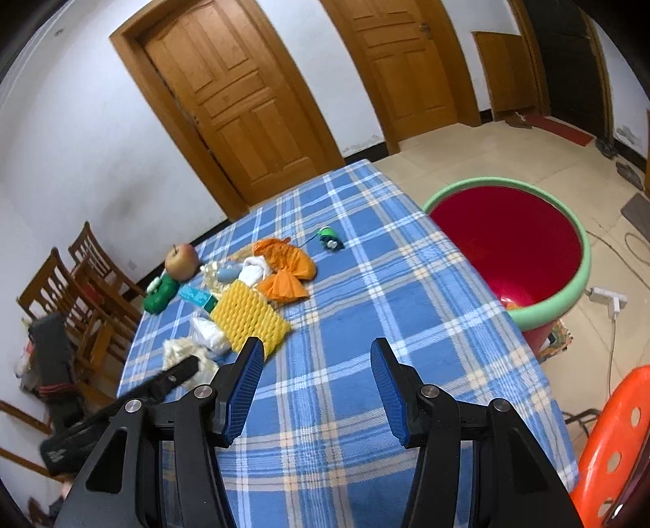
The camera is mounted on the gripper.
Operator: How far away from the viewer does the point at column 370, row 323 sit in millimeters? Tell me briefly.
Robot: Depth: 214 millimetres.
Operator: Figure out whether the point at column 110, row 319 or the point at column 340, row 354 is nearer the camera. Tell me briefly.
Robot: That would be the point at column 340, row 354.
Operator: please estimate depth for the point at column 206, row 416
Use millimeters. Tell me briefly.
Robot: Close to 66 millimetres.
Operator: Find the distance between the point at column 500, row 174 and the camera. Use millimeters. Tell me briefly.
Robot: The point at column 500, row 174 sits about 1069 millimetres away.
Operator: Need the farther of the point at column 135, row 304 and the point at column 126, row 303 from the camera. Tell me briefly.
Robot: The point at column 135, row 304 is further.
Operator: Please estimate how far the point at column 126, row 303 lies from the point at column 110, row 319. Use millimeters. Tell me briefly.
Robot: It comes to 319 millimetres.
